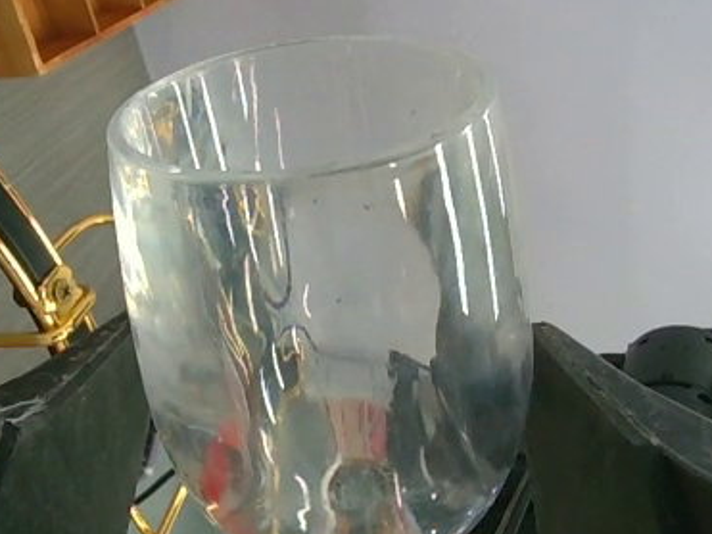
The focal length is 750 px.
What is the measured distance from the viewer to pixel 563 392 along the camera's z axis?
0.104 meters

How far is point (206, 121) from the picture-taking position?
137 millimetres

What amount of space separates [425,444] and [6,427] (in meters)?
0.060

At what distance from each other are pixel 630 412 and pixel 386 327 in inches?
1.34

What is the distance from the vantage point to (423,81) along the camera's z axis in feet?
0.424

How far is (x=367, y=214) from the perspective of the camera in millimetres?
100

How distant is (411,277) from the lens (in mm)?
106

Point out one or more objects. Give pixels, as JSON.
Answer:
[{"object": "wine glass", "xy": [321, 327]}]

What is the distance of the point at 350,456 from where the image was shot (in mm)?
114

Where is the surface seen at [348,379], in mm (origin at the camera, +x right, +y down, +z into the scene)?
(-1, 16, 110)

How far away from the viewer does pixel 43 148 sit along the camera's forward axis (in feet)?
2.065

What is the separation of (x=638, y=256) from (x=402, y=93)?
790mm

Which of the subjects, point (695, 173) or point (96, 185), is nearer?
point (96, 185)

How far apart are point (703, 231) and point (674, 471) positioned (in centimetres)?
82.8

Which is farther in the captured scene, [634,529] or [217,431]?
[217,431]

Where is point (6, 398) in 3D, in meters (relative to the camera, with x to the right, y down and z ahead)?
(-0.044, 0.016, 0.093)

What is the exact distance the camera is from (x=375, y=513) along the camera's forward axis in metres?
0.117
